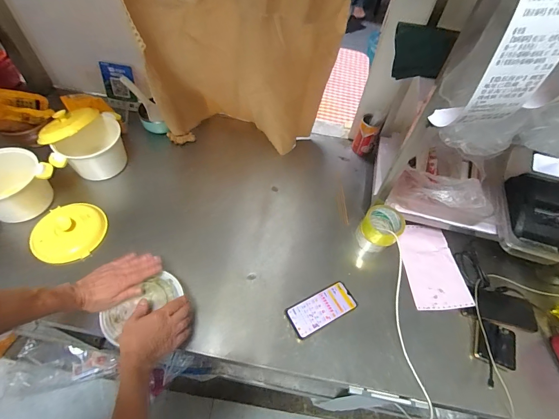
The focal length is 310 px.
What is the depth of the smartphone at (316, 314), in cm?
72.7
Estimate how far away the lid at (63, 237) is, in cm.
78.4
